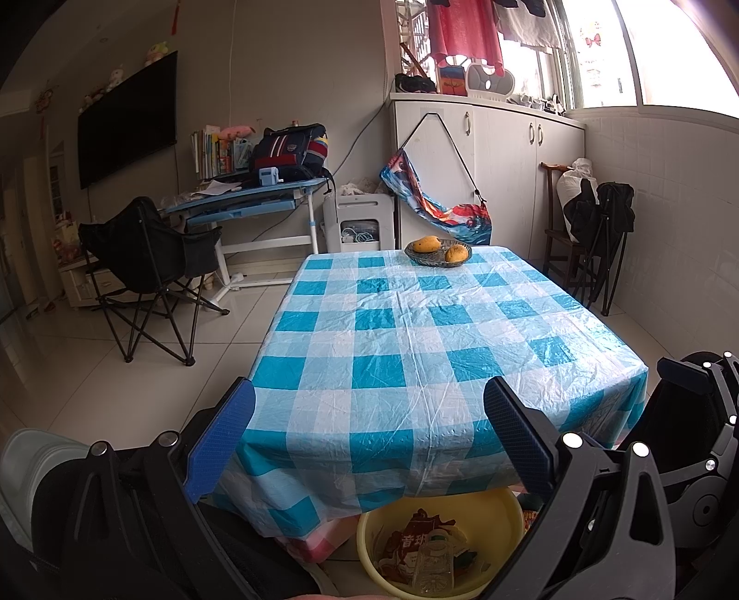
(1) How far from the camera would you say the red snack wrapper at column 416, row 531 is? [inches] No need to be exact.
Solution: 15 in from the camera.
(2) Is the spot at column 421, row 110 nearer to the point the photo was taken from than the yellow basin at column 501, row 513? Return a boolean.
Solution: false
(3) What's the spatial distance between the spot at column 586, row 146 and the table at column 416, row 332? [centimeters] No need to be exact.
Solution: The distance is about 180 cm.
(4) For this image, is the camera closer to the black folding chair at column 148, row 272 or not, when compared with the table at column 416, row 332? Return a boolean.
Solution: false
